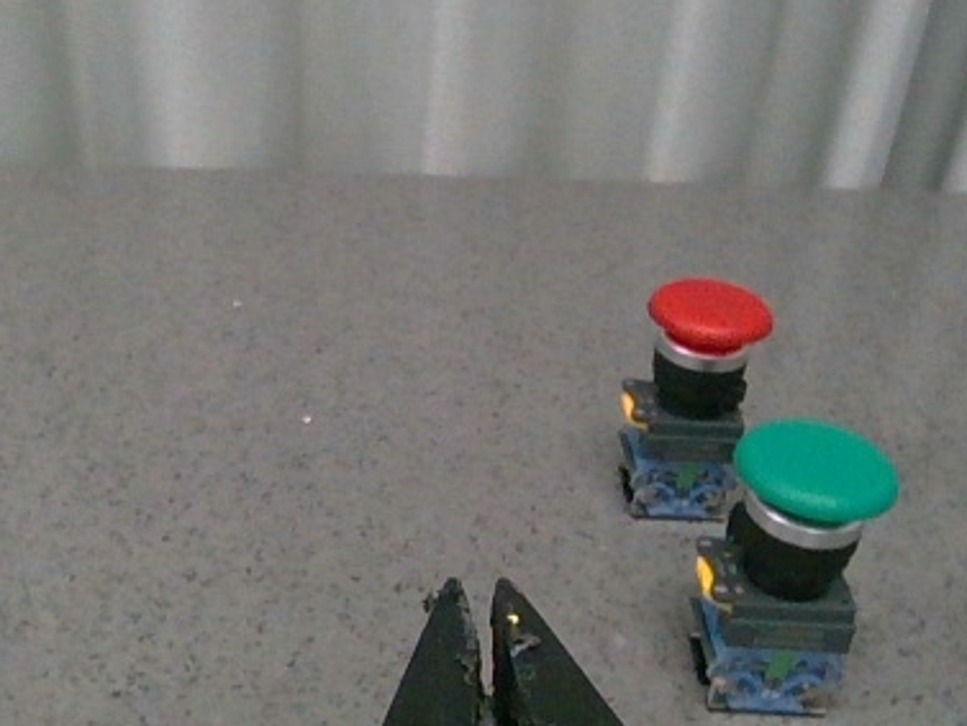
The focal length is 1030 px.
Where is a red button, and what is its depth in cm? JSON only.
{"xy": [711, 316], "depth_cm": 31.2}
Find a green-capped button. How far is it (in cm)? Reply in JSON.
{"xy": [814, 470], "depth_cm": 23.4}
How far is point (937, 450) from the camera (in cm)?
37.9
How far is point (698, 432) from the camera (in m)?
0.33
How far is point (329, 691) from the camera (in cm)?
27.2
